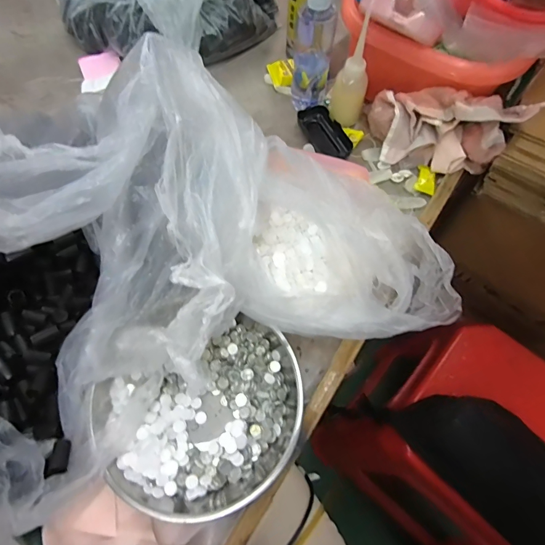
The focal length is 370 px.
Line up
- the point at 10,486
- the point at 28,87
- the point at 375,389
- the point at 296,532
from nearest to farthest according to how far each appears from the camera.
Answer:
the point at 10,486 → the point at 296,532 → the point at 28,87 → the point at 375,389

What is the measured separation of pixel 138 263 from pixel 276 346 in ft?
0.606

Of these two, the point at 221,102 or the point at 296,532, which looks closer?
the point at 221,102

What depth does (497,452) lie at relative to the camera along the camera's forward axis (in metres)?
0.543

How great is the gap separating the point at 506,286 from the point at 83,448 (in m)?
0.734

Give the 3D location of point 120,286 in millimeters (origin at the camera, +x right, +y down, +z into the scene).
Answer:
(-155, 14, 369)

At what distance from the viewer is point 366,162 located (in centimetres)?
59.1

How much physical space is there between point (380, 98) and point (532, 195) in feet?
0.828

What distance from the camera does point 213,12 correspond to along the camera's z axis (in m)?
0.623

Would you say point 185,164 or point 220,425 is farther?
point 220,425

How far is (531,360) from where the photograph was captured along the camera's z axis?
24.80 inches

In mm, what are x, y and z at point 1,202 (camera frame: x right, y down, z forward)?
(-252, -65, 335)

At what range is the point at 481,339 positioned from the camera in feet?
2.119

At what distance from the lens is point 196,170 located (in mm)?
346

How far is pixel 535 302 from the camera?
0.684m

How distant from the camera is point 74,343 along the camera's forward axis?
0.389 meters

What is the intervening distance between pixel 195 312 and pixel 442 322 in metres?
0.235

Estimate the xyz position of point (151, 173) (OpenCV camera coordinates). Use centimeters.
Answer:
(-12.0, -9.8, 36.3)

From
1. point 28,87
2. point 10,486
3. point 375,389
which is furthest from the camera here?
point 375,389

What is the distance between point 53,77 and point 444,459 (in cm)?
90.8

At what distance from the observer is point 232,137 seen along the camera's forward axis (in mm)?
351

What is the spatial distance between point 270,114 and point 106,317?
0.431 metres

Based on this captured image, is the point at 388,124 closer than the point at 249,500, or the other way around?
the point at 249,500
